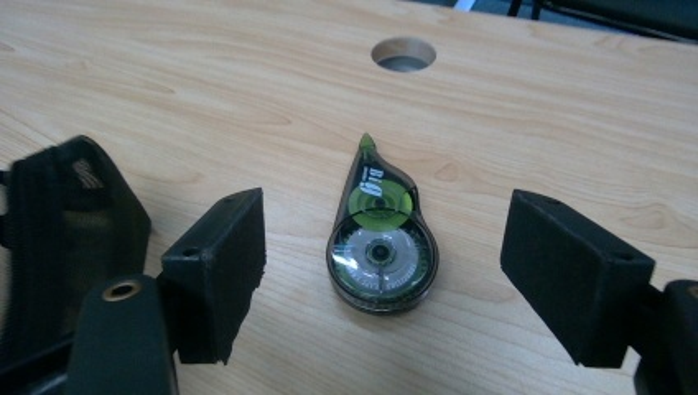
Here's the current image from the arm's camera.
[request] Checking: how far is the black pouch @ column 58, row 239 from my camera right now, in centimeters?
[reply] 11.2 centimeters.
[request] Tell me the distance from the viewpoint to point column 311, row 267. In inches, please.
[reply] Close to 6.7 inches.
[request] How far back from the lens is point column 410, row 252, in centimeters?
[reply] Depth: 15.6 centimeters.
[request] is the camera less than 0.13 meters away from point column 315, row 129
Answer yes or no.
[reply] No
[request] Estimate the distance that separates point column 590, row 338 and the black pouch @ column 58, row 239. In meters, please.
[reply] Roughly 0.147 meters in a straight line.
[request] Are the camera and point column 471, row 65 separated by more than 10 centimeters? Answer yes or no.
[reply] Yes
